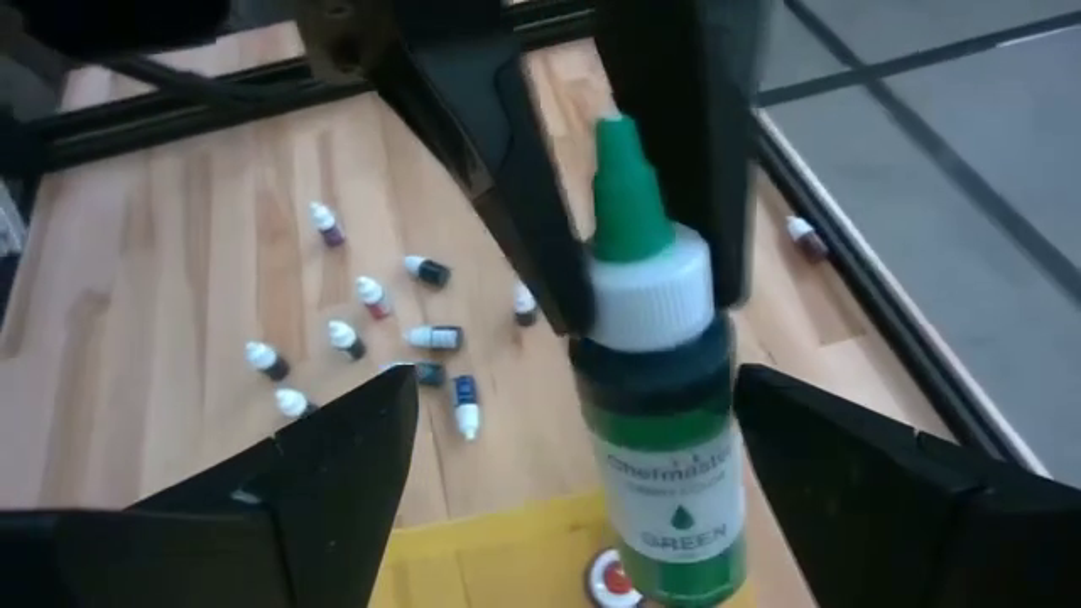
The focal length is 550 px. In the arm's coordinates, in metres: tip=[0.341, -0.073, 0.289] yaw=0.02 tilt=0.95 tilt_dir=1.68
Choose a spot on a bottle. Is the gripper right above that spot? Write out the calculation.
Bottle: pixel (651, 357)
Where the gripper would land: (591, 393)
Offset right in the image ≈ 0.011 m
Offset up in the image ≈ 0.003 m
Image right, in the arm's axes = (cos(yaw), sin(yaw)) = (cos(0.02), sin(0.02)) = (1.000, 0.020)
Image up, in the arm's axes = (-sin(yaw), cos(yaw)) = (-0.020, 1.000)
Move = offset right × image right + offset up × image up = 0.011 × (1.000, 0.020) + 0.003 × (-0.020, 1.000) = (0.011, 0.003) m
New position = tip + move = (0.341, -0.073) + (0.011, 0.003) = (0.352, -0.070) m
Length of the move = √(0.011² + 0.003²) = 0.011 m
Lined up (within 0.02 m)? 0.011 < 0.02, so yes
